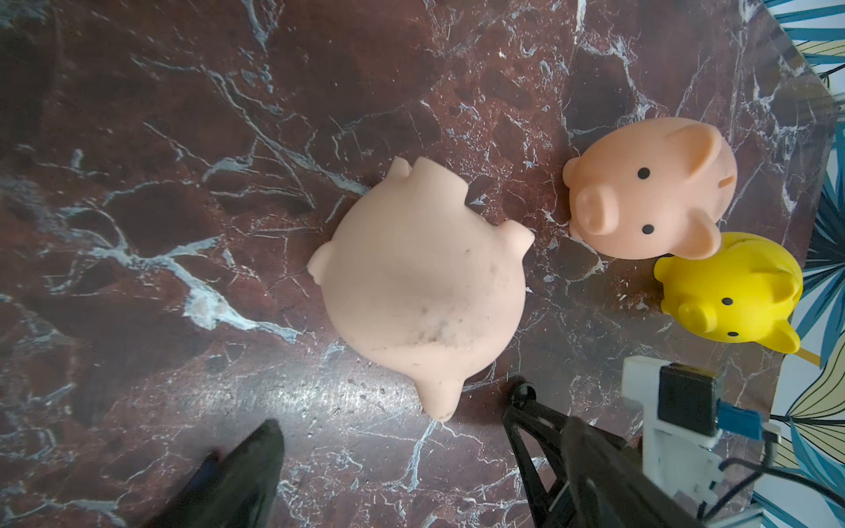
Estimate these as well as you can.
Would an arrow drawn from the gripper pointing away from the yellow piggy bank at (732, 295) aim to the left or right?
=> Left
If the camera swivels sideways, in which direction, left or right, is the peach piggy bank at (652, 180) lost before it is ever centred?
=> Left
